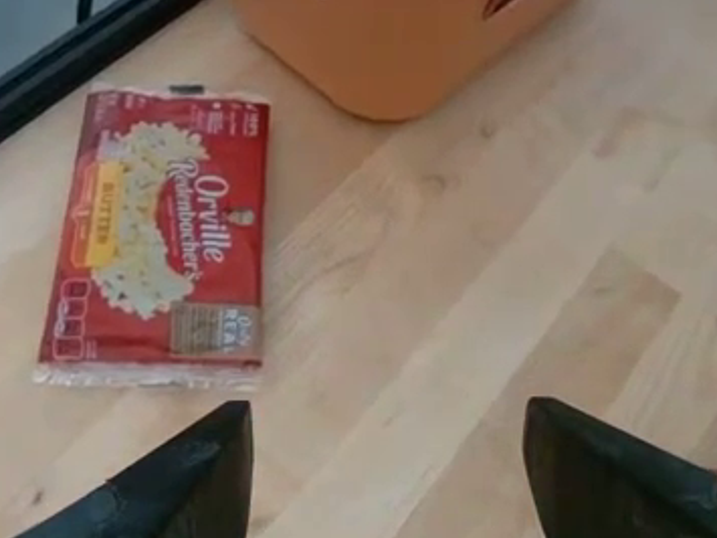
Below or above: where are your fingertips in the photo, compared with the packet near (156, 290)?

The fingertips appear below the packet near (156, 290) in the photo.

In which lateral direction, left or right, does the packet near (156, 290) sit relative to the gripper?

Hmm, left.

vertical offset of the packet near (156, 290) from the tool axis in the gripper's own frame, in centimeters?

It's 4.2 cm down in the gripper's frame.

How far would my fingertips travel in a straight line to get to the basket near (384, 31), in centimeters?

About 26.9 cm from the basket near (384, 31).

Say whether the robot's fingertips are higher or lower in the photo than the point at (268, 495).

In the photo, the robot's fingertips appear higher than the point at (268, 495).

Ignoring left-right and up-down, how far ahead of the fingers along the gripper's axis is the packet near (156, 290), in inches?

Approximately 8.3 in.

